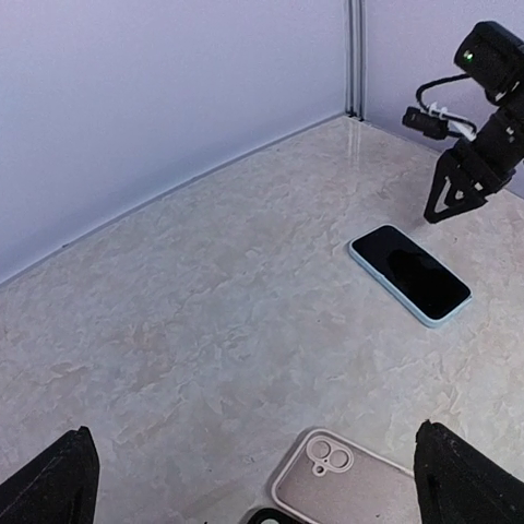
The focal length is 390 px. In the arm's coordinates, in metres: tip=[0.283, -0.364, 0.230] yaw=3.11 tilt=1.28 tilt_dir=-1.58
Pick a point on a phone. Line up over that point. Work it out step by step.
Phone: pixel (433, 294)
Where the gripper would land: below the picture
Offset right in the picture ≈ 0.181 m
Offset up in the picture ≈ 0.220 m
Picture right, in the arm's axes = (cos(yaw), sin(yaw)) = (cos(3.11), sin(3.11)) = (-1.000, 0.032)
Picture up, in the arm's axes = (-sin(yaw), cos(yaw)) = (-0.032, -1.000)
Move = offset right * picture right + offset up * picture up = 0.181 * (-1.000, 0.032) + 0.220 * (-0.032, -1.000) = (-0.188, -0.214) m
Target = tip + move = (0.283, -0.364) + (-0.188, -0.214) = (0.095, -0.578) m
Distance to move = sqrt((-0.188)^2 + (-0.214)^2) = 0.285 m
Lined up already (within 0.02 m)? 0.285 >= 0.02, so no
